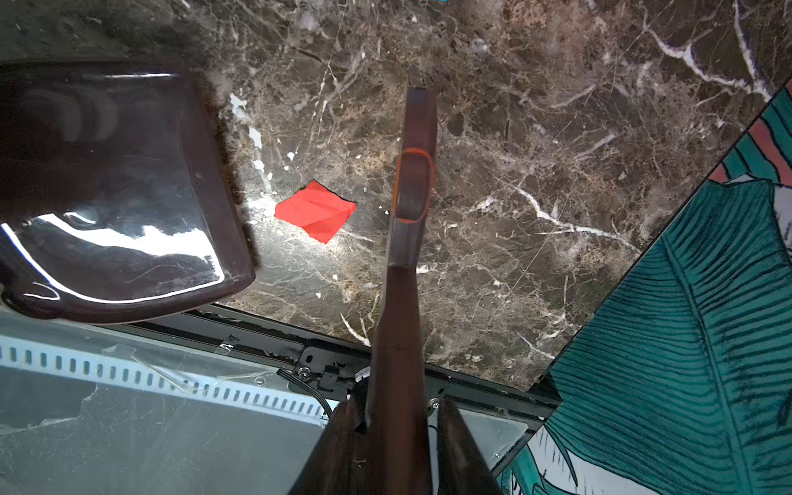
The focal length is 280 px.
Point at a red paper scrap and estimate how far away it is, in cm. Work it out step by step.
Location: (314, 210)
Endpoints: (291, 196), (342, 225)
Apparent span = √((342 - 291)² + (225 - 196)²) = 59 px
Actual span ≈ 5.1 cm
Distance = focal length × actual span / apparent span = 280 × 5.1 / 59 = 24.2 cm
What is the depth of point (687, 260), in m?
0.360
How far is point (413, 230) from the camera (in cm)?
13.0
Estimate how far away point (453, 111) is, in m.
0.239
